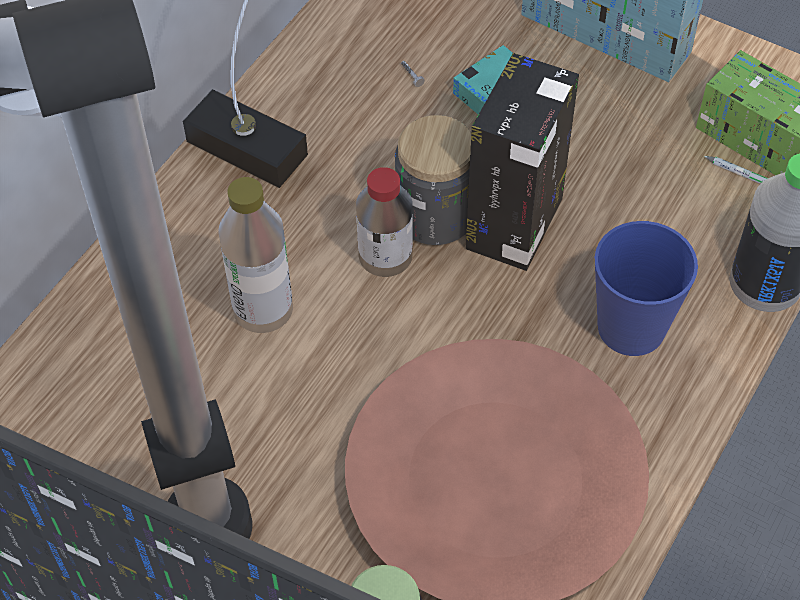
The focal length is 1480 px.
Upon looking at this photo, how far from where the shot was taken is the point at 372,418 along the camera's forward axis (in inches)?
51.71

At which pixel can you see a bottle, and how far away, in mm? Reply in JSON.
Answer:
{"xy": [384, 224], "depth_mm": 1357}

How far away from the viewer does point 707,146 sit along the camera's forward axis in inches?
59.54

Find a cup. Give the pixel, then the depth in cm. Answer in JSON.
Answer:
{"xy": [641, 276], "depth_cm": 137.6}

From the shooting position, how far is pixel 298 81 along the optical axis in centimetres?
156.7

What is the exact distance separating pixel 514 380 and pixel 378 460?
14.9 cm

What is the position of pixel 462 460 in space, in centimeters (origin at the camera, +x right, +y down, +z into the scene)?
(5.5, 14.2, 130.8)

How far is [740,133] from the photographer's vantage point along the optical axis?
1.484 meters

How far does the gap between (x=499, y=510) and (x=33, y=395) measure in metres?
0.439

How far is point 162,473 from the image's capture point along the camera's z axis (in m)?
1.122

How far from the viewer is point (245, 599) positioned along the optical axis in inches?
31.18

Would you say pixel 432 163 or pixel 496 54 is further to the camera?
pixel 496 54

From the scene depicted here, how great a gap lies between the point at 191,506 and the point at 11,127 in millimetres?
498

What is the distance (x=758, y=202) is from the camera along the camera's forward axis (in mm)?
1312

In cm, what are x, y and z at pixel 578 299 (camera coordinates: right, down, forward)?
(17.0, 0.0, 140.8)

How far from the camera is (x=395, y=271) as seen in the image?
1.420m

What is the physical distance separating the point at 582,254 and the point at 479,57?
277 mm

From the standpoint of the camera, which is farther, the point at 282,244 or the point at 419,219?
the point at 419,219

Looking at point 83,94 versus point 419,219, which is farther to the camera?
point 419,219
